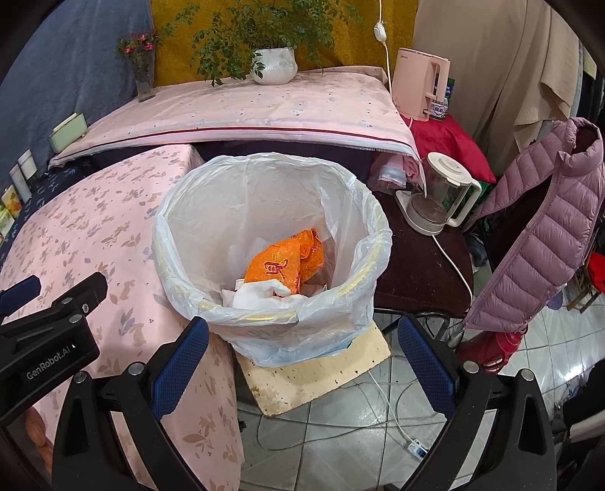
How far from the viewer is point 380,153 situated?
1.259 feet

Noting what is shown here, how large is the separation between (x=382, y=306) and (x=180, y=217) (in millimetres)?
453

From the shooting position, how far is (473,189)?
1.725 ft

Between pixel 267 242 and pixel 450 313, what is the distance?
0.48 m

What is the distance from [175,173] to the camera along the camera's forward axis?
0.33 meters

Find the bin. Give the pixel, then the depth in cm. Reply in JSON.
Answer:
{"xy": [363, 272], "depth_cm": 19.3}

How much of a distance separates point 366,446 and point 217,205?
0.90 meters

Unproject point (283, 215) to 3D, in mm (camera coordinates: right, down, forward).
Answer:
(-33, -63, 382)

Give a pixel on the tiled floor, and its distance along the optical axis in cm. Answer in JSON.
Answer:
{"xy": [340, 446], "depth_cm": 62.7}

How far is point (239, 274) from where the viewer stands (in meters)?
0.40

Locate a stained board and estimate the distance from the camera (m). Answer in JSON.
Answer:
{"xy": [314, 374], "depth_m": 0.369}

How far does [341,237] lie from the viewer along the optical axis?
0.31 m

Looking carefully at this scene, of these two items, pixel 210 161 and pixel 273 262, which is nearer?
pixel 210 161

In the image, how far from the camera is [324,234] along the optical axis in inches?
14.34

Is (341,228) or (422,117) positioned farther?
(422,117)

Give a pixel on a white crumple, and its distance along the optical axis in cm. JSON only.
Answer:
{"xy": [257, 294], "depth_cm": 28.7}

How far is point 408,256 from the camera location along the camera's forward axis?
0.57m

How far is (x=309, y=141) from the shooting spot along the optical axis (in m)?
0.37

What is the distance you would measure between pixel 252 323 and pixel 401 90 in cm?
76.6

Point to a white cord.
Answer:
(393,412)

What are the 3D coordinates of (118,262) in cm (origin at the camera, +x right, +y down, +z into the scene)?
(-21.8, 1.0, 21.3)

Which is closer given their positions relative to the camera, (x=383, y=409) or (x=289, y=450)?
(x=289, y=450)
